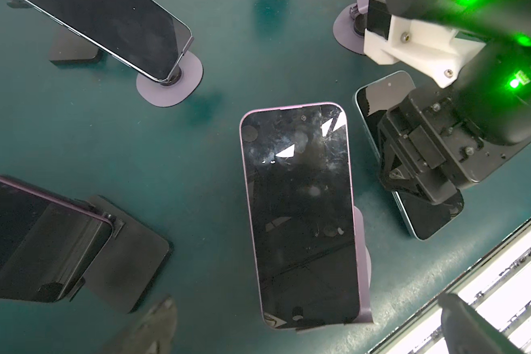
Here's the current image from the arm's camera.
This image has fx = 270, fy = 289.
<question>Tell me: right or left, which direction moves the gripper away from the lilac stand near [163, 96]? Return JSON.</question>
<answer>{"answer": "right"}</answer>
<question>With the purple phone near [9, 243] as the reference, is the lilac stand near [163, 96] to its left or right in the image? Return JSON.</question>
<answer>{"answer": "right"}</answer>
<question>Up or down in the image: which way must the lilac stand near [163, 96] move to reach the purple phone near [9, 243]? Return JSON.</question>
<answer>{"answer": "down"}</answer>
<question>If the robot picked up the purple phone near [9, 243] and carried it to the lilac stand near [163, 96], would that object end up farther from the camera or closer to it than where it started? Return JSON.</question>
<answer>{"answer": "farther"}</answer>
